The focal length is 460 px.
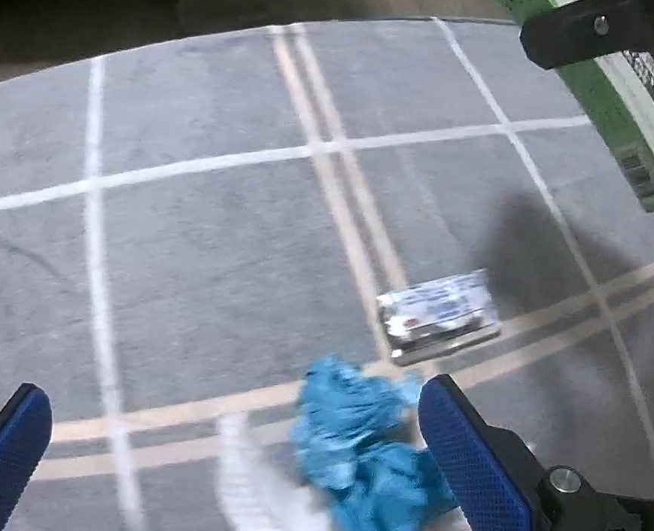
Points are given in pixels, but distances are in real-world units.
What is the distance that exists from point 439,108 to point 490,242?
0.094 meters

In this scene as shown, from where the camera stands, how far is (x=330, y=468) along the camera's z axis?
0.133 metres

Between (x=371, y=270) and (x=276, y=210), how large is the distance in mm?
53

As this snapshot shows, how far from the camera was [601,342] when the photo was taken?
0.712ft

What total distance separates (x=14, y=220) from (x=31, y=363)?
75mm

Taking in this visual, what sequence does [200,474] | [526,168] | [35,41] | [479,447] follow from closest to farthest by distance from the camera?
[479,447] → [200,474] → [526,168] → [35,41]

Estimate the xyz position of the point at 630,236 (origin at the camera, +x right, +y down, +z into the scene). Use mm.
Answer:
(200, -17, 255)

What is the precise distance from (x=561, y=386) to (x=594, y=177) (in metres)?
0.149

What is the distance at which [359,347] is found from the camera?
0.640 ft

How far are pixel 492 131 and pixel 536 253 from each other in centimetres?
8.5

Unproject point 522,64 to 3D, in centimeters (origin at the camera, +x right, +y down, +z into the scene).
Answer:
(15.9, -15.2, 31.6)

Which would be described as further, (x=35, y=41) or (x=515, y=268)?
(x=35, y=41)

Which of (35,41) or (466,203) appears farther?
(35,41)

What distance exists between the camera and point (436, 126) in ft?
0.867

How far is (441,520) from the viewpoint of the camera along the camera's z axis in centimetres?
14.2

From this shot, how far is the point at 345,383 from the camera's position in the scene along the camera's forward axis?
0.156 metres

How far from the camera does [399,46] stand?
295mm

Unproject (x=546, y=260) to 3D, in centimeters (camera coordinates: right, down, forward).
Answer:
(12.1, -0.2, 23.5)

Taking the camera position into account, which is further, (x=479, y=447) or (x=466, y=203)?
(x=466, y=203)

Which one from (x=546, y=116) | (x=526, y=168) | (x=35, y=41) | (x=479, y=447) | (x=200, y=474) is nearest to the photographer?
(x=479, y=447)

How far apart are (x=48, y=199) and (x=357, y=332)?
16.1 centimetres

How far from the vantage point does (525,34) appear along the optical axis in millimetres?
136

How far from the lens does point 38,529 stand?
131mm
